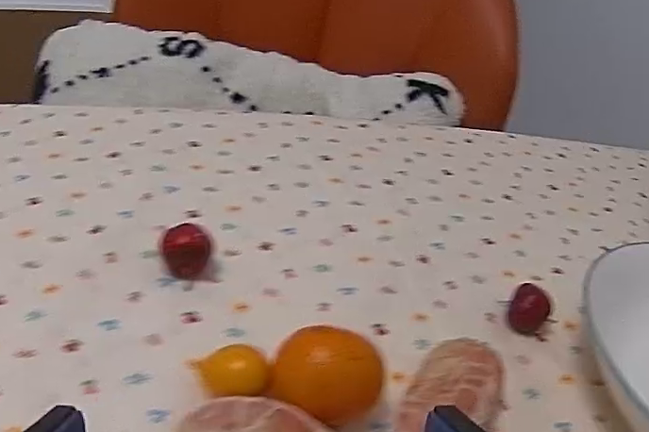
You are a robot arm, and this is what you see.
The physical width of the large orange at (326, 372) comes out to 0.043 m.
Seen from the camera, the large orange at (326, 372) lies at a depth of 0.256 m.
